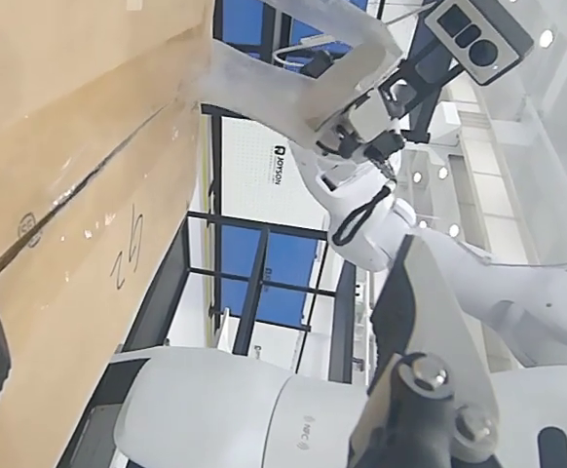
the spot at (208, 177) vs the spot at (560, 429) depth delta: 3.03 m
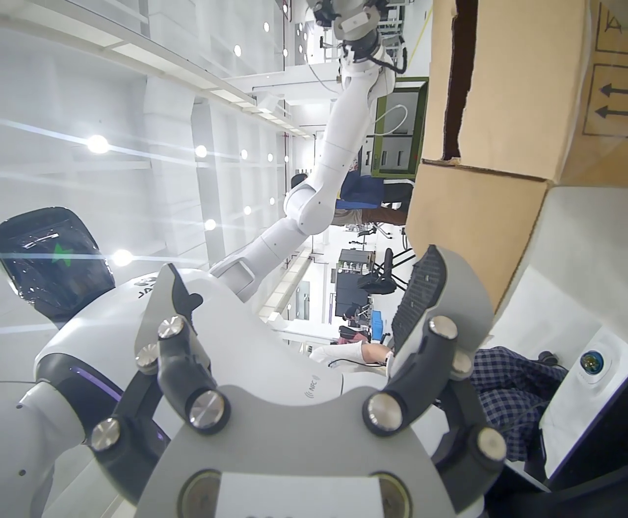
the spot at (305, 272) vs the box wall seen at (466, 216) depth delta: 6.00 m
